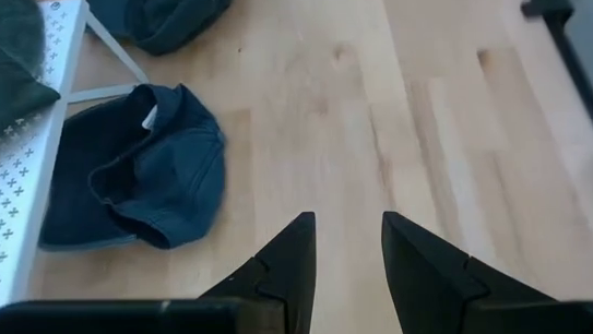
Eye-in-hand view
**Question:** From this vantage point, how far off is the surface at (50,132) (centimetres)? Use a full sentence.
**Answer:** The surface at (50,132) appears at a camera distance of 29.1cm.

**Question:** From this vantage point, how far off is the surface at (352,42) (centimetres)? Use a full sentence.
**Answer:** The surface at (352,42) appears at a camera distance of 45.4cm.

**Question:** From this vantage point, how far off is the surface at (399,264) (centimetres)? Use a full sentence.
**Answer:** The surface at (399,264) appears at a camera distance of 8.8cm.

